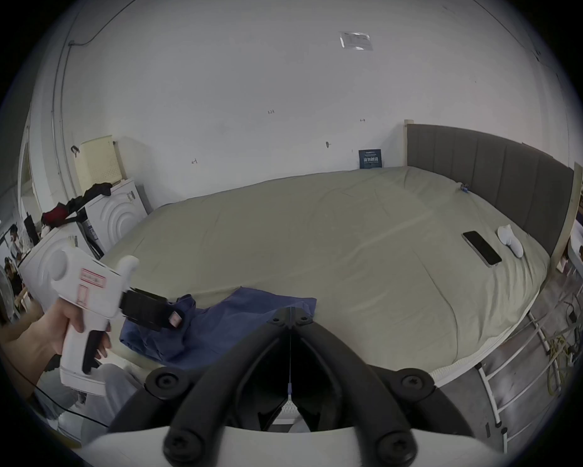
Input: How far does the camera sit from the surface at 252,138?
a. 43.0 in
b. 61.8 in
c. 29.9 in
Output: a
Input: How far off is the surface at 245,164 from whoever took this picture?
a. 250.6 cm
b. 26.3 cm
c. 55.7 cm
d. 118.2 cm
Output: d
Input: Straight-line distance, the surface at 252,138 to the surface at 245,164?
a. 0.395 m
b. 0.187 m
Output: b
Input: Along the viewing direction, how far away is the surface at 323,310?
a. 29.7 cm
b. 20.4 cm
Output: a
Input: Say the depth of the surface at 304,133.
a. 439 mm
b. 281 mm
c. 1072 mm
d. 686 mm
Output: c
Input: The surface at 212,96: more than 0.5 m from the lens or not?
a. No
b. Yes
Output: b
